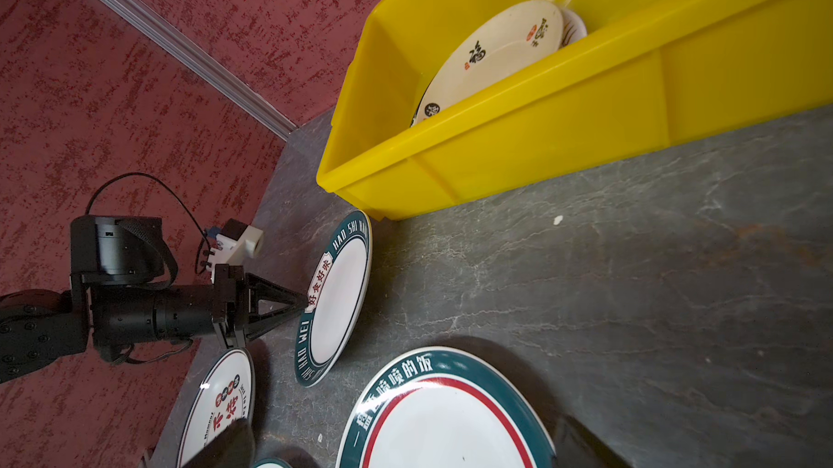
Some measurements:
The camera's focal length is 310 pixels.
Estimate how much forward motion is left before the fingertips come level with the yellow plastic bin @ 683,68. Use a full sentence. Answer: The yellow plastic bin @ 683,68 lies ahead of the gripper tips, along the gripper axis, by 11.3 cm.
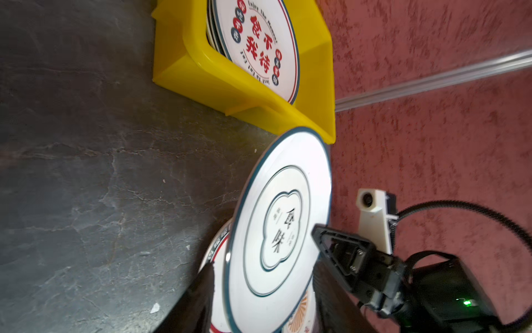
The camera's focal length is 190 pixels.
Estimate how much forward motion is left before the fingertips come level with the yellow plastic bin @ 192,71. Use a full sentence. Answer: The yellow plastic bin @ 192,71 lies ahead of the gripper tips, along the gripper axis, by 12.6 cm.
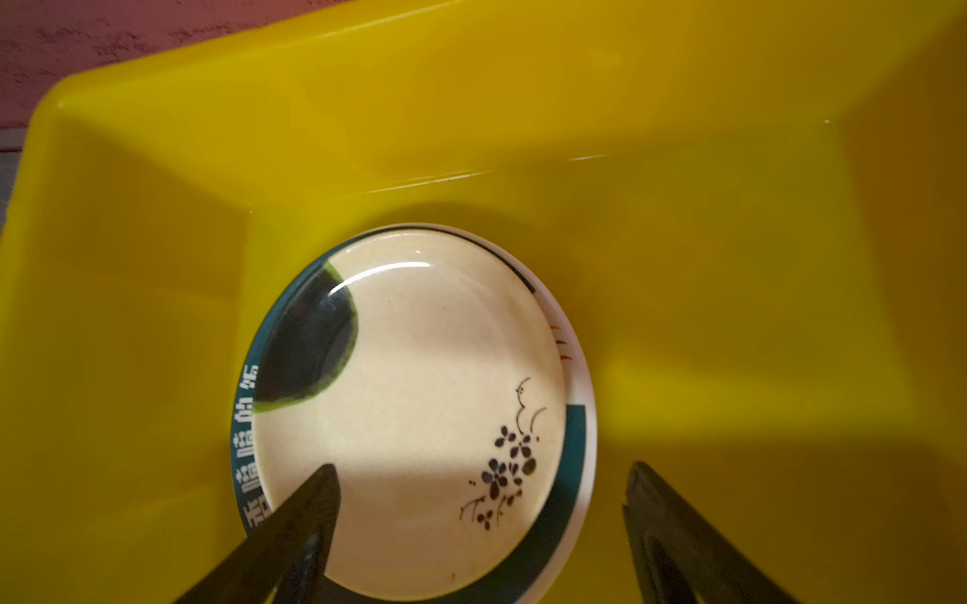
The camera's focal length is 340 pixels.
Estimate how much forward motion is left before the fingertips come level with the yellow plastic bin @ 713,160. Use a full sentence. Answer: The yellow plastic bin @ 713,160 lies ahead of the gripper tips, along the gripper axis, by 12.3 cm.
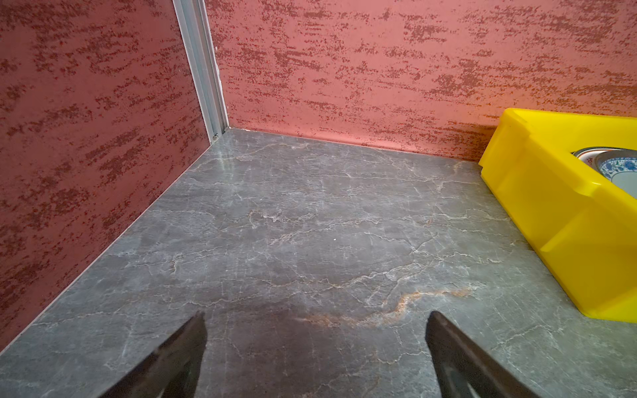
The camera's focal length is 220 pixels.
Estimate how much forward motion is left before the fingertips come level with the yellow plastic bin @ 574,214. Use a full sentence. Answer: The yellow plastic bin @ 574,214 lies ahead of the gripper tips, along the gripper axis, by 12.1 cm.
